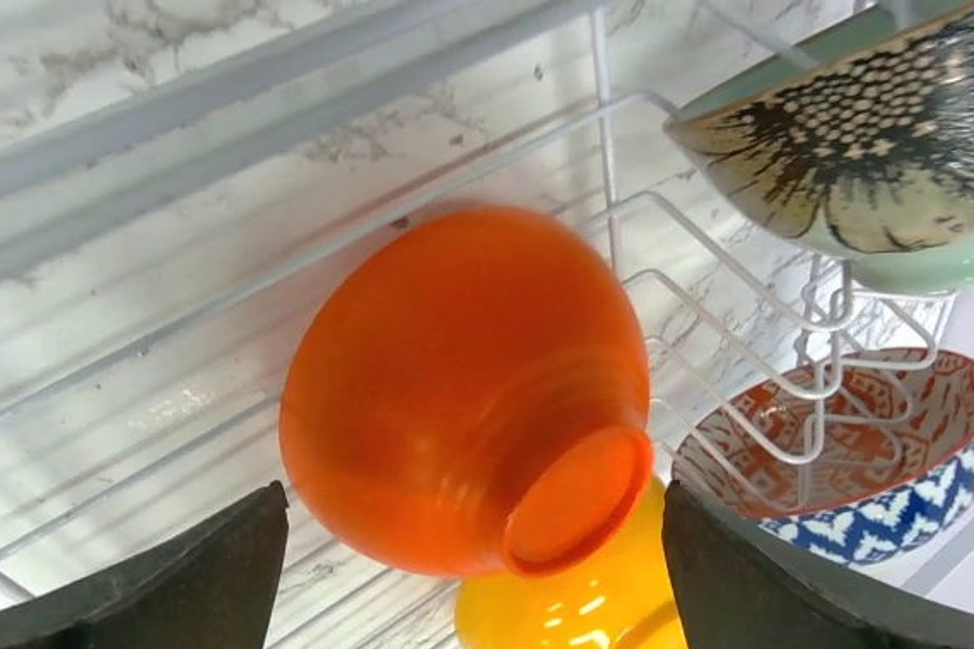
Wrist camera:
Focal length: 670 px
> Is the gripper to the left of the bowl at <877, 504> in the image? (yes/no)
Yes
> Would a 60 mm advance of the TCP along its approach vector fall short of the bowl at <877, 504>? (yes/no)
No
